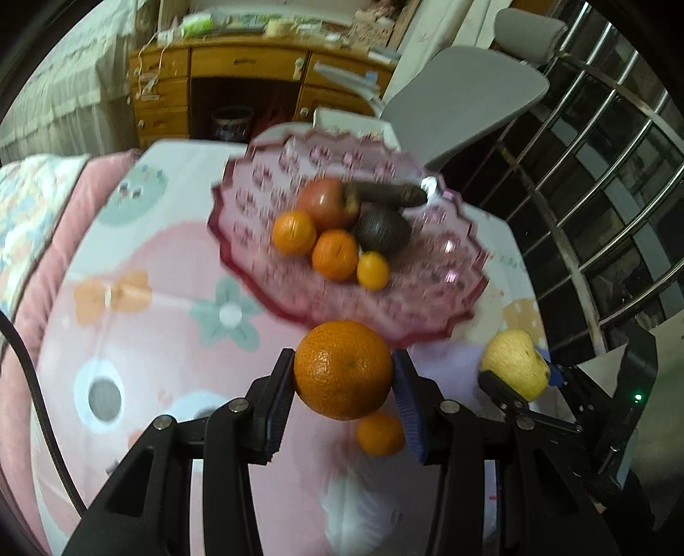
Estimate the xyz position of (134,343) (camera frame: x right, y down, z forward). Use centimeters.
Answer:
(-18.3, 4.7, 17.8)

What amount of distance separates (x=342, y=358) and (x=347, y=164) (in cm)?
27.7

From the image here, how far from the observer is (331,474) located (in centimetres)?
17.6

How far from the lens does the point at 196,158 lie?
30.2 cm

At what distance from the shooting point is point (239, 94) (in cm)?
107.5

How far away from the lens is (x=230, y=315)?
0.218 m

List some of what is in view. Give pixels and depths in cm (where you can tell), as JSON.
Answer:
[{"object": "desk", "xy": [141, 342], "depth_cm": 18.1}, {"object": "pink glass plate", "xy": [435, 299]}]

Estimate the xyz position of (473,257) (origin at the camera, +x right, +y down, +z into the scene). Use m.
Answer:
(0.139, -0.034, 0.249)

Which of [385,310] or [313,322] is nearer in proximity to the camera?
[313,322]

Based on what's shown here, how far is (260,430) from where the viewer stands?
6.7 cm

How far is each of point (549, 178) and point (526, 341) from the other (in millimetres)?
508

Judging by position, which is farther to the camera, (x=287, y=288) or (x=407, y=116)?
(x=407, y=116)

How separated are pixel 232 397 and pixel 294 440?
0.198ft

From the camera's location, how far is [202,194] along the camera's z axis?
274mm

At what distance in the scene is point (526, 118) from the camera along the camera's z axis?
0.464 metres

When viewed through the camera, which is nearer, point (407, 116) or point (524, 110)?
point (524, 110)

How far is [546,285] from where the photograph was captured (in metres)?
0.436

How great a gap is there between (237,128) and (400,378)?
4.703 feet
